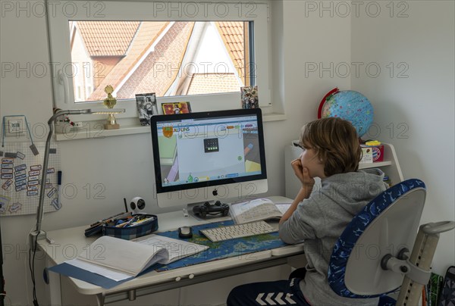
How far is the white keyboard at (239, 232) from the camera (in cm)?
224.0
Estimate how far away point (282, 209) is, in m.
2.588
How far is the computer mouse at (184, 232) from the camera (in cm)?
219.5
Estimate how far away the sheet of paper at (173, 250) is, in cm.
207.2
